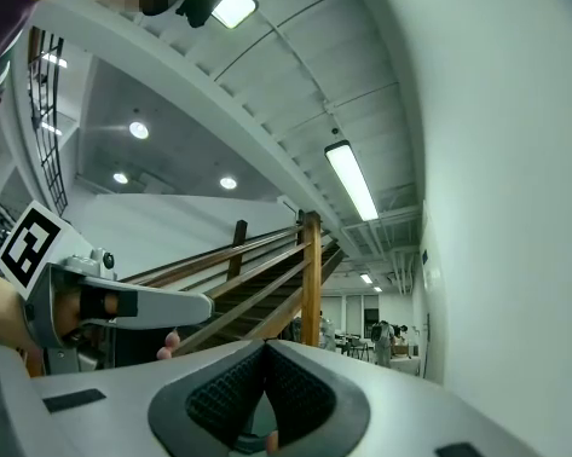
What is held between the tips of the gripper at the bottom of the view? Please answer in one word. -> Nothing
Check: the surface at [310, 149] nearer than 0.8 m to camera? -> no
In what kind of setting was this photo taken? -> An indoor space with a staircase
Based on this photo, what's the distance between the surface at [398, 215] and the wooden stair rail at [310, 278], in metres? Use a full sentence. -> Measured in 3D, the distance from the surface at [398, 215] to the wooden stair rail at [310, 278] is 1.49 m.
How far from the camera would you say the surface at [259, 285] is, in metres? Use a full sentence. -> Seen from the camera, the surface at [259, 285] lies at a depth of 2.58 m.
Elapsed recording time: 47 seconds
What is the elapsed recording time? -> 47 seconds
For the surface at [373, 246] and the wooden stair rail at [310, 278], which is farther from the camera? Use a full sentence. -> Checking the surface at [373, 246] against the wooden stair rail at [310, 278], the farther from the camera turns out to be the surface at [373, 246].
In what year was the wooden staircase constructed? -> The photo does not show when the staircase was constructed.
